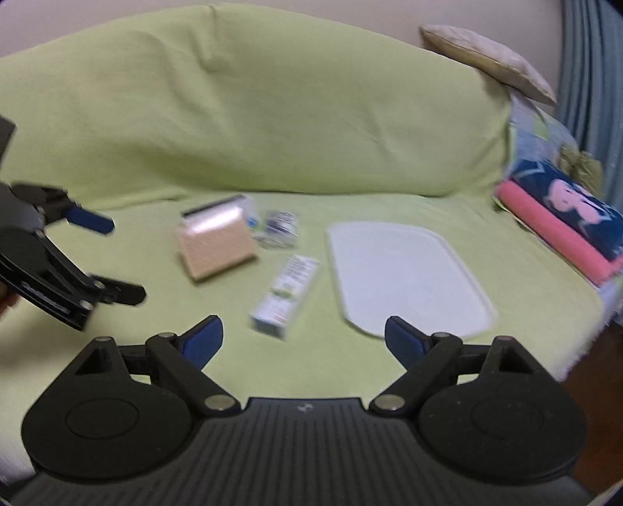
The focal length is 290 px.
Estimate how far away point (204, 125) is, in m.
0.582
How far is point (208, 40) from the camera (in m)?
0.493
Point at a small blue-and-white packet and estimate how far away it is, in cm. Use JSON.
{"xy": [280, 229], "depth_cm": 49.4}
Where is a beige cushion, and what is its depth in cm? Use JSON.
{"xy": [490, 58], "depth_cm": 62.3}
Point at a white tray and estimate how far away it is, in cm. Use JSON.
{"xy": [405, 280], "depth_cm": 42.8}
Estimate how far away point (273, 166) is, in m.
0.678
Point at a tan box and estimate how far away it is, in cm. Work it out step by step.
Position in the image: (216, 247)
Endpoints: (181, 255), (248, 227)
Size in the image = √((248 − 181)² + (255 − 227)²) = 73 px
Real size ≈ 11.3 cm
Distance from the camera = focal length × real size / size in the image = 290 × 11.3 / 73 = 44.9 cm
